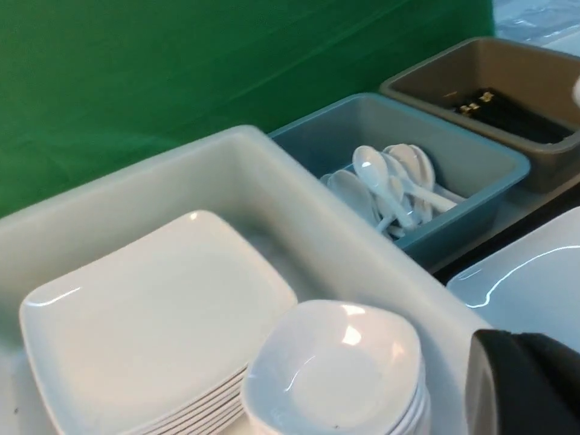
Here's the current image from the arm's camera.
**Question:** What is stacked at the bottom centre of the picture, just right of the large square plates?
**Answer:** Small white bowls

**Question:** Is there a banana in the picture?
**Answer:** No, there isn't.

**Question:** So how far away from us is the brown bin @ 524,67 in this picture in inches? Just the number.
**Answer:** 31.9

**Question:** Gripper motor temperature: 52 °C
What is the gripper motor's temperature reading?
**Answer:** 52 °C

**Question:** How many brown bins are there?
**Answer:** There is one brown bin.

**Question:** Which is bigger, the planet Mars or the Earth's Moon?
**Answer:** Mars

